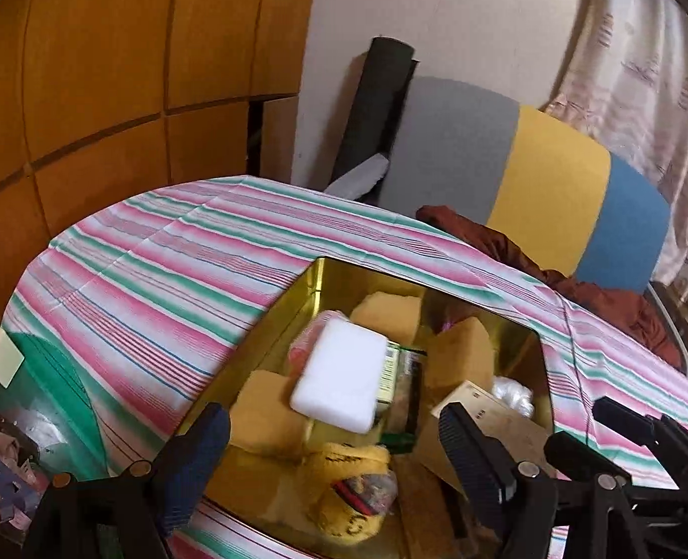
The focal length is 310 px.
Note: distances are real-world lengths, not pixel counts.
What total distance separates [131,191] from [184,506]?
2.552ft

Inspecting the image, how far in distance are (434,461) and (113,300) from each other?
15.34 inches

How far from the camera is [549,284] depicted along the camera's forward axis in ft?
1.683

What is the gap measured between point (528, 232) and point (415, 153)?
0.461 meters

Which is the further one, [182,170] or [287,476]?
[182,170]

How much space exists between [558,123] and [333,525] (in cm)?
118.1

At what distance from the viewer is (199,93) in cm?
68.7

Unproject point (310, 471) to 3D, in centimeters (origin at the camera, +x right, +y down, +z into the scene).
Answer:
(-2.0, 12.0, 16.6)

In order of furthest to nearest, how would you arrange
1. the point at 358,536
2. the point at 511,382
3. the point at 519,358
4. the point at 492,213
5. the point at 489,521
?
the point at 492,213
the point at 519,358
the point at 511,382
the point at 358,536
the point at 489,521

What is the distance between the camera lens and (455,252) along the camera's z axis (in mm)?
493

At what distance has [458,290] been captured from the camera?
417mm

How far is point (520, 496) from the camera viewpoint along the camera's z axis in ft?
0.182

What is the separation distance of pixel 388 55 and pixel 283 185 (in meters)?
0.761

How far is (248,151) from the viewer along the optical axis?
1.059 metres

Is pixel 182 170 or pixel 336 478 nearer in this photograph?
pixel 336 478

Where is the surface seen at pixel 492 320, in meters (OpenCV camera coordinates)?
(0.168, 0.042, 0.317)

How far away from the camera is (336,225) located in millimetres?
515

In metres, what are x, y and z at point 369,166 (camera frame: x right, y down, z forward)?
(0.078, -0.346, 0.892)

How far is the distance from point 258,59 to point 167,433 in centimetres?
111.9

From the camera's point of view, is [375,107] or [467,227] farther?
[375,107]

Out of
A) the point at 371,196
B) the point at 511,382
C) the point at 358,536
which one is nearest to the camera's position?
the point at 358,536

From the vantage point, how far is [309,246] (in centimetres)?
45.3

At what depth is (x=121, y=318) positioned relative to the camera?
288 mm
